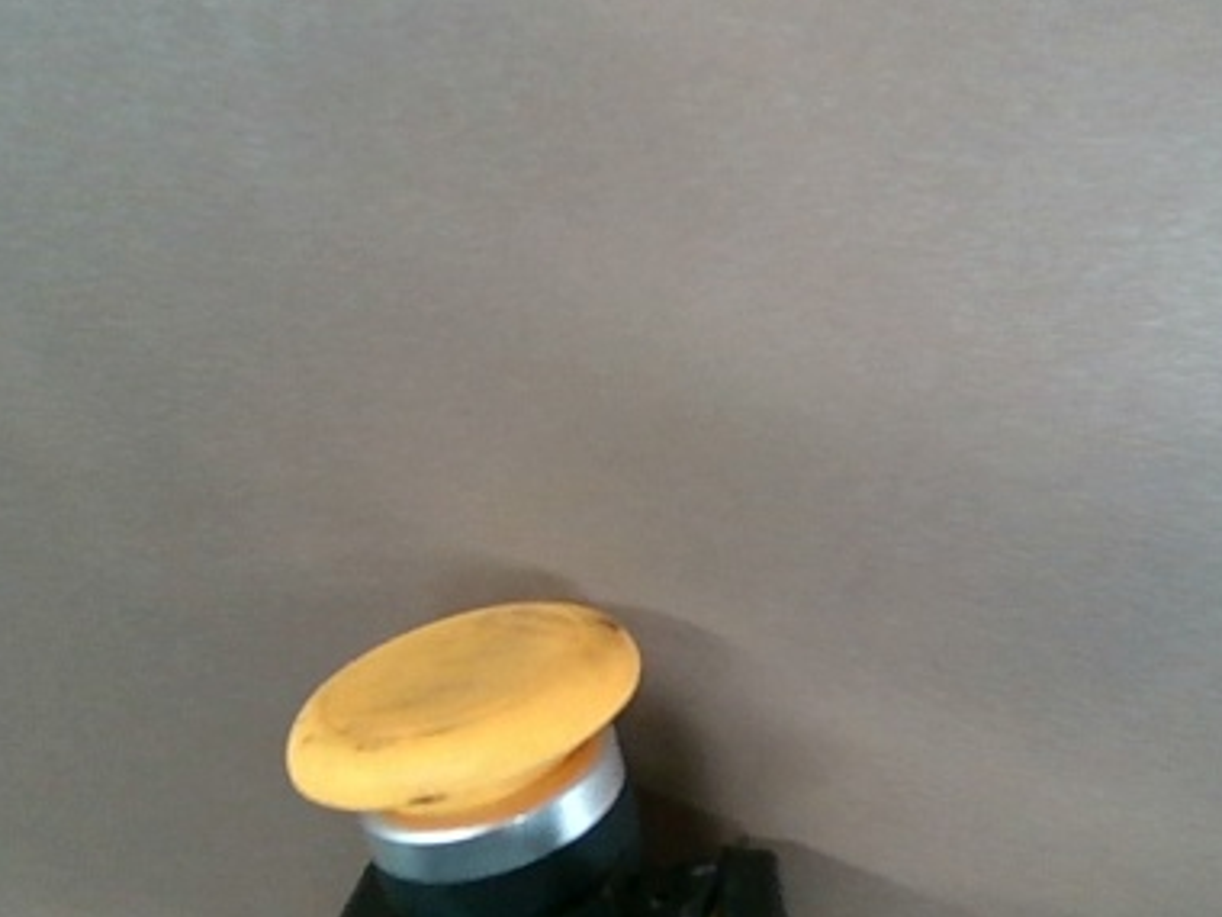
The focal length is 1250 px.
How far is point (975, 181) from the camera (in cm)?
13.6
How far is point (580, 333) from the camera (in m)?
0.142
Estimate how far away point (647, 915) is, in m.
0.139
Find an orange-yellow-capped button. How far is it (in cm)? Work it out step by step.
Location: (464, 712)
Opposite edges: (287, 762), (639, 674)
Size in the image = √((639 − 287)² + (762 − 674)²) = 363 px
Physical size ≈ 3.7 cm
Depth = focal length × physical size ÷ size in the image = 1250 × 3.7 ÷ 363 = 12.7 cm
